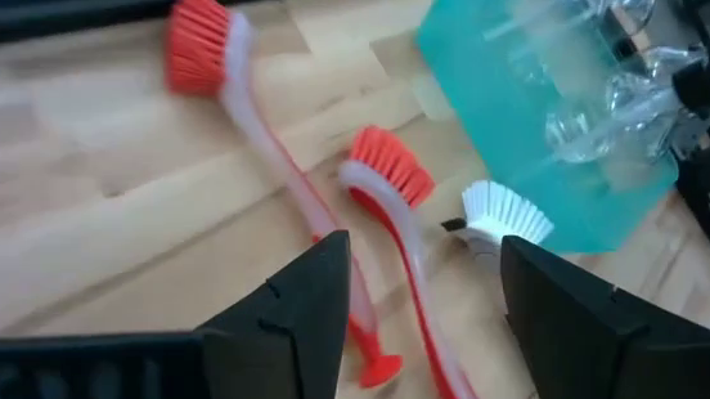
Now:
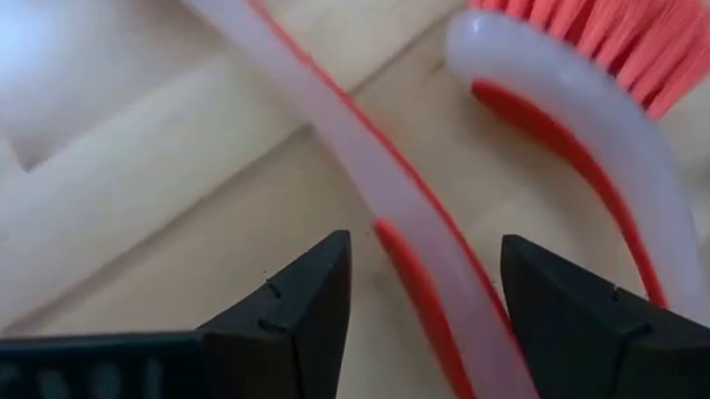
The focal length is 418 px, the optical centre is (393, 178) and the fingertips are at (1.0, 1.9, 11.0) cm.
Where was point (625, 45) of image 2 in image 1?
[404, 182]
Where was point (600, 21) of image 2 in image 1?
[397, 172]
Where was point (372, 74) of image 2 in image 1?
[311, 169]
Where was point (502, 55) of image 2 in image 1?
[362, 179]
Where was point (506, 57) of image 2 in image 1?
[364, 179]
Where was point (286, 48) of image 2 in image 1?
[277, 146]
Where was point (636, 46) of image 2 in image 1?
[407, 183]
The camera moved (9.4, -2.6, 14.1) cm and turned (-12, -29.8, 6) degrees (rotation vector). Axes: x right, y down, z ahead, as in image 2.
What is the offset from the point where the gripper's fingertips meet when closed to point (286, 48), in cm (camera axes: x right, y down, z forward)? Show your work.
Same point in image 1: (277, 146)
Lens distortion: small
Without the rotation = (277, 146) rotated by (12, 29.8, -6) degrees = (492, 55)
Shift in x = 492 − 286 = 206 px
Pixels from centre = 492 − 393 = 99 px
Depth = (focal length × move right − pixels from centre × move ahead) ÷ shift = (418 × 9.4 − 99 × 14.1) ÷ 206 = (3929.2 − 1395.9) ÷ 206 = 2533.3 ÷ 206 = 12.3 cm
Right of the camera = (x − centre x) × depth ÷ focal length = (286 − 393) × 12.3 ÷ 418 = -3.1 cm
Down from the camera = (y − centre y) × depth ÷ focal length = (48 − 178) × 12.3 ÷ 418 = -3.8 cm
Offset = (right, down, depth) − fingertips = (-3.1, -3.8, 12.3) − (1.0, 1.9, 11.0) = (-4.1, -5.7, 1.3) cm
Would closing now pinch that exact spot? no
